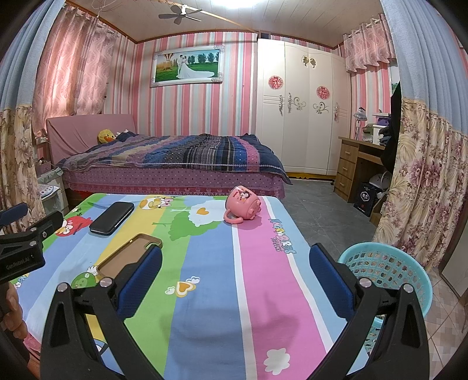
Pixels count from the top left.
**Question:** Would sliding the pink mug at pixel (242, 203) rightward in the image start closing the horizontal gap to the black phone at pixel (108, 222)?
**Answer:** No

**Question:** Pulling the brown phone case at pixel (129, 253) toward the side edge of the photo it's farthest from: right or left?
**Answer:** Right

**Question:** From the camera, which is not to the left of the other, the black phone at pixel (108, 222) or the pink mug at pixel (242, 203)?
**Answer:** The pink mug

